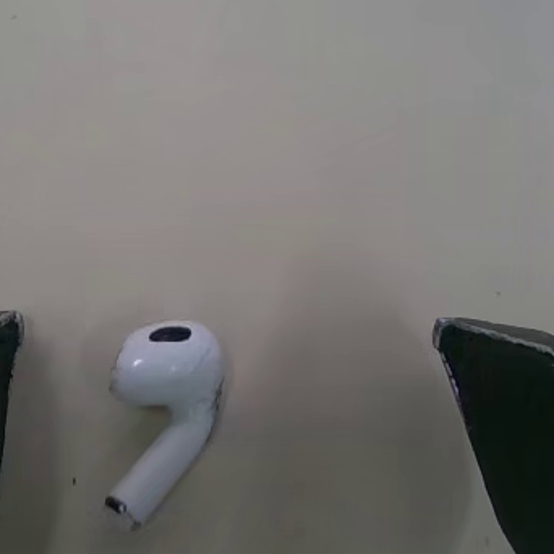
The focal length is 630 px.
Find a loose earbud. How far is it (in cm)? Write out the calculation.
Position in the image: (175, 371)
Endpoints: (163, 502), (170, 321)
Apparent size = sqrt((170 - 163)**2 + (502 - 321)**2) = 181 px
Actual size ~ 2.8 cm
Depth = focal length * actual size / apparent size = 630 * 2.8 / 181 = 9.7 cm
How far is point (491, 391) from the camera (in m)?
0.087
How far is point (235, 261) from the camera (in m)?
0.113
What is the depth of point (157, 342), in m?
0.099
